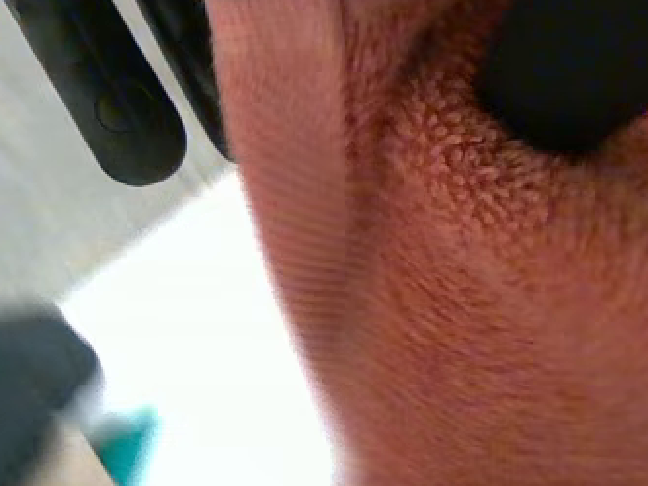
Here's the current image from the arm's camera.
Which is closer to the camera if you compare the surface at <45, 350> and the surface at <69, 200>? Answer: The surface at <45, 350>.
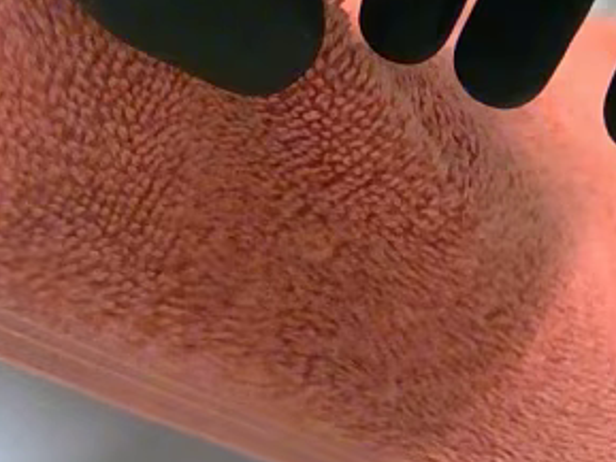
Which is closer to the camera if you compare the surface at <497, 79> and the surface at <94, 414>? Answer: The surface at <497, 79>.
